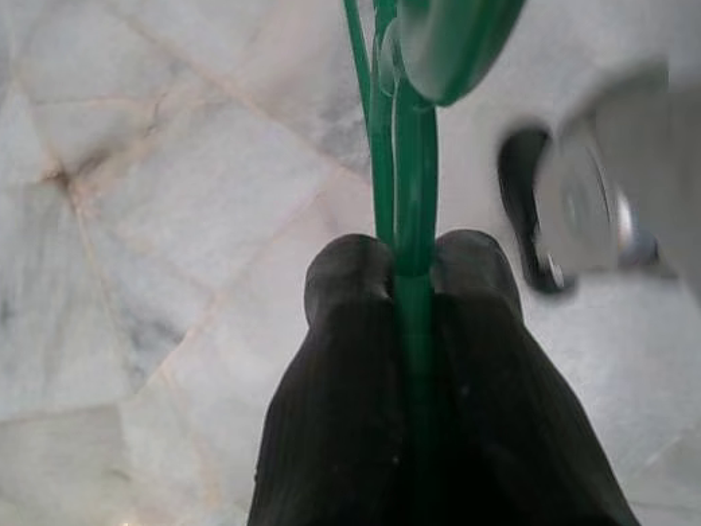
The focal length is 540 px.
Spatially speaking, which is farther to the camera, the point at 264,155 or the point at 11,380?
the point at 11,380

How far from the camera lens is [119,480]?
761 millimetres

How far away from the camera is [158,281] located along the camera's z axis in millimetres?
697

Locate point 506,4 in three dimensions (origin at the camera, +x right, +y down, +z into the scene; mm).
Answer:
(22, -37, 76)

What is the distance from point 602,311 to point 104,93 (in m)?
0.65

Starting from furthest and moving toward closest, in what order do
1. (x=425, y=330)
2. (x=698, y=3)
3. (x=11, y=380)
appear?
(x=11, y=380)
(x=698, y=3)
(x=425, y=330)

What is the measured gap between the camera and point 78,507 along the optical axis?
0.78 m

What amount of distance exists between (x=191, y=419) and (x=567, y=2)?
66.9 centimetres

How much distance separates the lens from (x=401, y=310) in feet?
0.26

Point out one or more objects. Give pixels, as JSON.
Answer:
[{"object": "green hanger", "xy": [392, 123]}]

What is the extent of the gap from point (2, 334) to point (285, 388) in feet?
2.76

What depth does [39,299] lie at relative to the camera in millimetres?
736

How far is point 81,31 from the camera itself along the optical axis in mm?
661

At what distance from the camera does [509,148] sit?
22.65 inches

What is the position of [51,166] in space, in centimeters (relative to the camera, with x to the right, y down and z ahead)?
(-38.5, -12.5, 69.9)

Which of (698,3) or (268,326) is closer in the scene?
(698,3)

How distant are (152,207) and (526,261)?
17.92 inches

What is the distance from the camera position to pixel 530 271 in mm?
604
